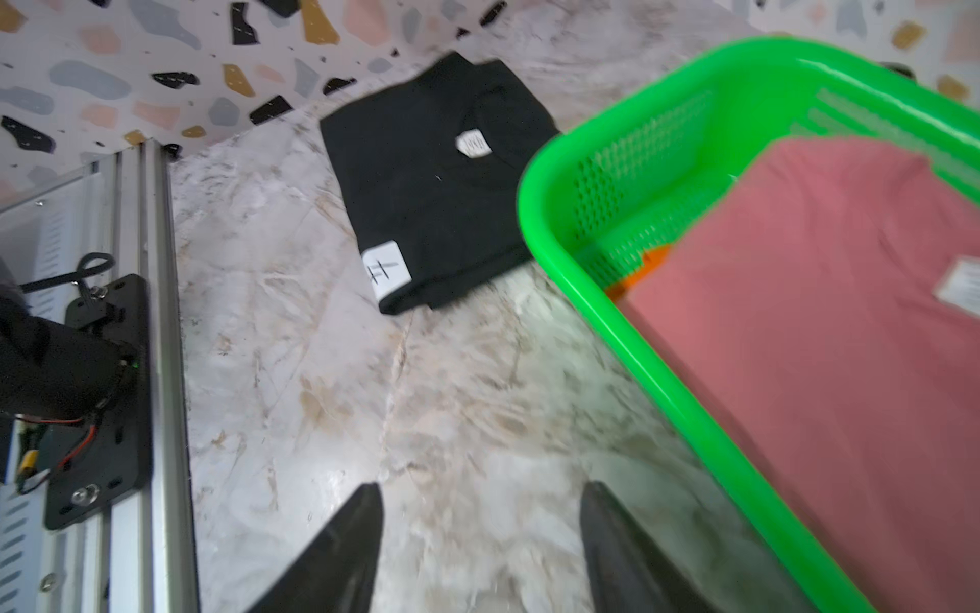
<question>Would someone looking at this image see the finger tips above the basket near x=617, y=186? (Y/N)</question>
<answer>N.</answer>
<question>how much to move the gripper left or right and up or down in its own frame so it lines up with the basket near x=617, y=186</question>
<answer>Right by 107 mm / up by 44 mm.</answer>
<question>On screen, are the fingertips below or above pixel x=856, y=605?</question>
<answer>Above.</answer>
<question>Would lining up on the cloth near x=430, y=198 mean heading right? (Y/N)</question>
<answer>N.</answer>
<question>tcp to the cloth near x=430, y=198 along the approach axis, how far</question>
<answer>284 mm.</answer>
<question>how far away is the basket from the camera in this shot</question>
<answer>278 mm.</answer>
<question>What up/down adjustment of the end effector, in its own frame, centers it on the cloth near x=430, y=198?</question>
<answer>Up by 24 mm.</answer>
